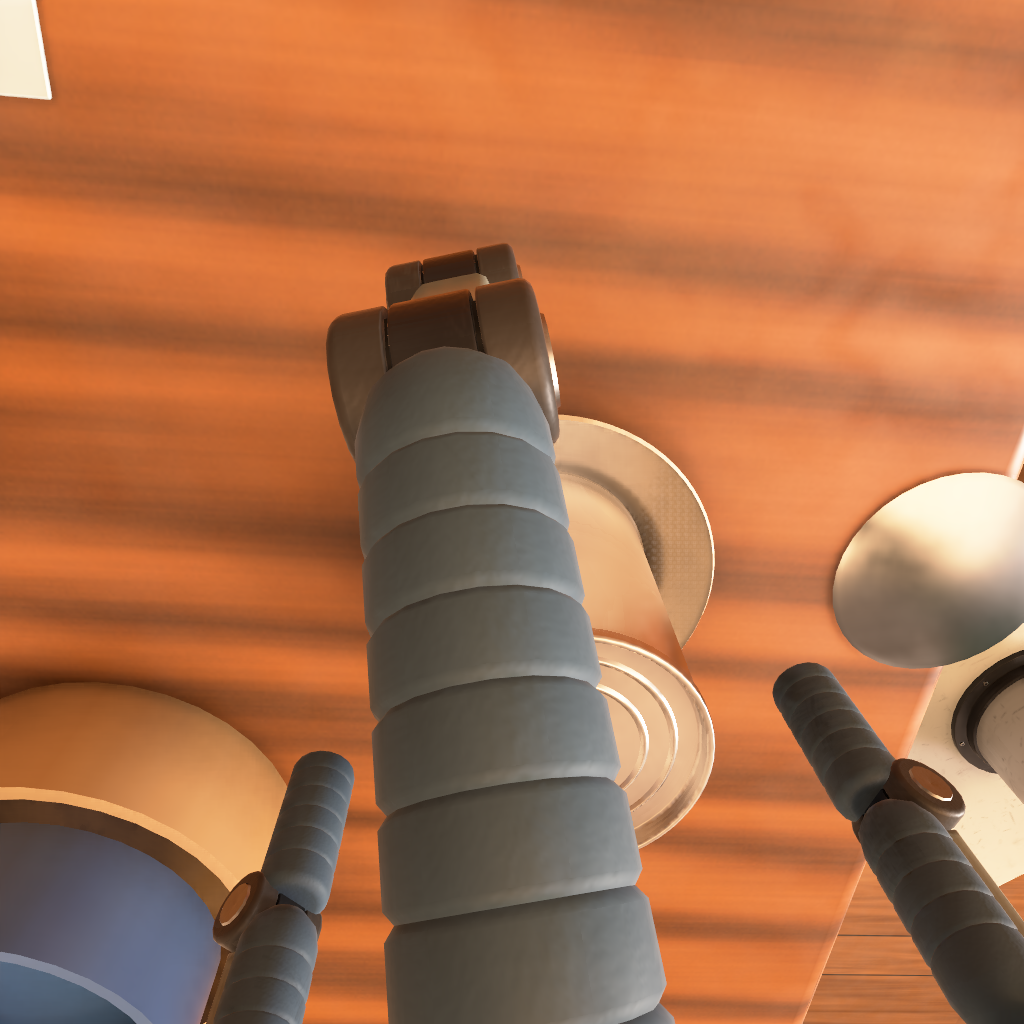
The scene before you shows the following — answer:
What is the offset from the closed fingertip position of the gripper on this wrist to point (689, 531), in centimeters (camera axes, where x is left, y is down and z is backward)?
(-5.0, -1.8, -5.6)

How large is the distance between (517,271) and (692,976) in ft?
1.224

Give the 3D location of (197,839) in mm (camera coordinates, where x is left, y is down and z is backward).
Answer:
(101, 106, -238)

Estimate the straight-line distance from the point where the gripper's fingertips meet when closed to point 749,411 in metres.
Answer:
0.107

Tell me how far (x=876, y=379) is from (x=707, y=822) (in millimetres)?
193

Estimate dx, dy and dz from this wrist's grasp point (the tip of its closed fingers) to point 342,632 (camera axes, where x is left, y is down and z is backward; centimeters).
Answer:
(6.6, 1.9, -8.9)

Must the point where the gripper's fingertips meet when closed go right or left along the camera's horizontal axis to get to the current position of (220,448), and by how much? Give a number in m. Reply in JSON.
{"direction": "left", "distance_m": 0.097}

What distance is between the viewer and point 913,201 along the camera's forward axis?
209mm

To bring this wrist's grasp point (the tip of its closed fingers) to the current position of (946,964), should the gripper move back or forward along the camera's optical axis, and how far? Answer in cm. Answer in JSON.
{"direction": "back", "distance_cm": 5.4}

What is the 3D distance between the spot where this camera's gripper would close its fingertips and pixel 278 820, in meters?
0.077

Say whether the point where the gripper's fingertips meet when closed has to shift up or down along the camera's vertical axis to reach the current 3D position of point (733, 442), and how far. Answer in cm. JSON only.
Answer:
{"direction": "up", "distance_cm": 4.6}

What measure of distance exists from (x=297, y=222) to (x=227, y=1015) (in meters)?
0.186

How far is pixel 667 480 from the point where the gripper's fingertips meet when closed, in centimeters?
7.1

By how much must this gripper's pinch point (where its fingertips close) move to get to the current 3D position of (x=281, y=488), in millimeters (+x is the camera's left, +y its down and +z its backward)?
(80, -31, -65)

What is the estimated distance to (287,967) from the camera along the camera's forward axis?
139 mm

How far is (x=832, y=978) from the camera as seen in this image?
1625 mm

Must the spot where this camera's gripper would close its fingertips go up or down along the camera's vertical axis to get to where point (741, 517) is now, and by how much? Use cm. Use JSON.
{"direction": "up", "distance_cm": 2.2}

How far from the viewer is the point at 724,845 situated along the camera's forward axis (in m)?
0.318

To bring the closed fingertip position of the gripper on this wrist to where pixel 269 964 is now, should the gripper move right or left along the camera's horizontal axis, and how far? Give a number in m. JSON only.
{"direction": "left", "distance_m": 0.051}

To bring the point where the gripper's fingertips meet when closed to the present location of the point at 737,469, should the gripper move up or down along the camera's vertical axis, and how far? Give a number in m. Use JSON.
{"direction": "up", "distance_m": 0.038}
